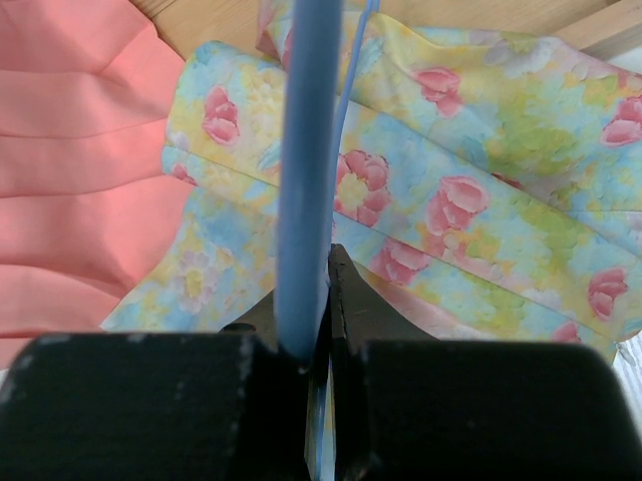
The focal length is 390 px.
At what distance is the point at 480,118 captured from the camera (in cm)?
23.9

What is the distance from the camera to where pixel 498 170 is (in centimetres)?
24.1

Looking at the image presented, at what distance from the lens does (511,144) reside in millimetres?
236

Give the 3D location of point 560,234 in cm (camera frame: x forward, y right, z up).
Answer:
(21.7, 13.3, 0.6)

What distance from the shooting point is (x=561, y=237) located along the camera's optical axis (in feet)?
0.711

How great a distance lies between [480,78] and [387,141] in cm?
7.1

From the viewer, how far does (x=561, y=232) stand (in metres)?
0.217

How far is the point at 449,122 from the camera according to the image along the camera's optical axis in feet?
0.799

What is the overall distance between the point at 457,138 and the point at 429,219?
2.25 inches

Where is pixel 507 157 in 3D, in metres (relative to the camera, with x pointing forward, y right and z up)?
(0.239, 0.113, 0.054)

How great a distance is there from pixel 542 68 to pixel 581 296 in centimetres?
13.2

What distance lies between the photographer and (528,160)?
235 millimetres

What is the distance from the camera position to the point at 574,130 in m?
0.223

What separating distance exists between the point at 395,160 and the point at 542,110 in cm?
9.0

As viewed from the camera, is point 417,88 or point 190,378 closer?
point 190,378

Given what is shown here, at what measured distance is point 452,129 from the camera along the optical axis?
0.243 m

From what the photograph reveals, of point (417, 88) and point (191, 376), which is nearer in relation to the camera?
point (191, 376)

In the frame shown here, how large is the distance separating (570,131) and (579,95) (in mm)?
20

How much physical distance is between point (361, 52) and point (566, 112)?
0.416ft

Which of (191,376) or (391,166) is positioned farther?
(391,166)

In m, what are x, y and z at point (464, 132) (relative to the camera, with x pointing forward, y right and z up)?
(0.242, 0.088, 0.070)
